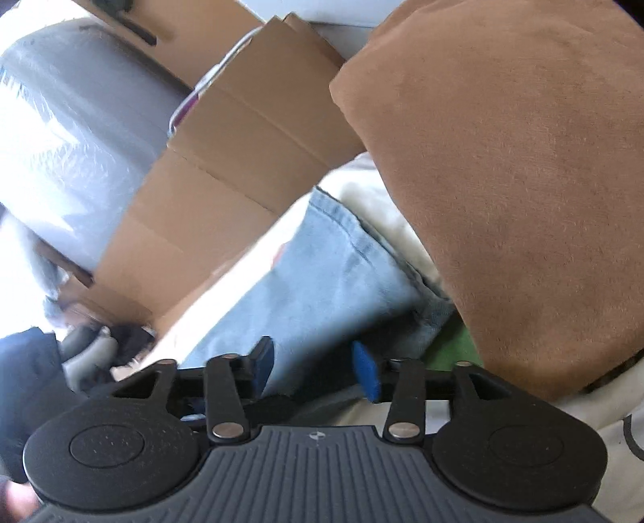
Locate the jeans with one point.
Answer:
(322, 282)

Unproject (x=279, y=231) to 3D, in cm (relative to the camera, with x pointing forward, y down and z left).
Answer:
(39.6, -7.1, 5.3)

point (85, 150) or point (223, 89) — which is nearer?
point (223, 89)

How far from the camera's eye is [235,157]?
1.194ft

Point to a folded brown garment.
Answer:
[524,180]

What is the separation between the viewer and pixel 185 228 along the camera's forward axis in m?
0.476

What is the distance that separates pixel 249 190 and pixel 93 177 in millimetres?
358

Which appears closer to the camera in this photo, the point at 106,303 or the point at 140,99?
the point at 140,99

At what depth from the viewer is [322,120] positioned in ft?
1.075

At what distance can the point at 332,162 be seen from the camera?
379 mm

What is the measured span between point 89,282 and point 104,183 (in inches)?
12.85

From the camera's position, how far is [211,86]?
27.2 centimetres

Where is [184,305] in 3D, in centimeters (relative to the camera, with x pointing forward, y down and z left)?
(60.7, 4.8, 29.4)

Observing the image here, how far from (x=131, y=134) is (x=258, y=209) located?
1.131 ft

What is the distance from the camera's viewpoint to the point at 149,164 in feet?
1.572

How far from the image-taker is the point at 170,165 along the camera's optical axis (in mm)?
366

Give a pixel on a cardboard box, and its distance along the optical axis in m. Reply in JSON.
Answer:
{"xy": [225, 180], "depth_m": 0.395}

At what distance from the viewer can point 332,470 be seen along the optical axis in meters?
0.048

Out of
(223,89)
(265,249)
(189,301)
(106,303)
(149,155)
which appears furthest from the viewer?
(106,303)

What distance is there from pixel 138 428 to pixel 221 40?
29.27 inches
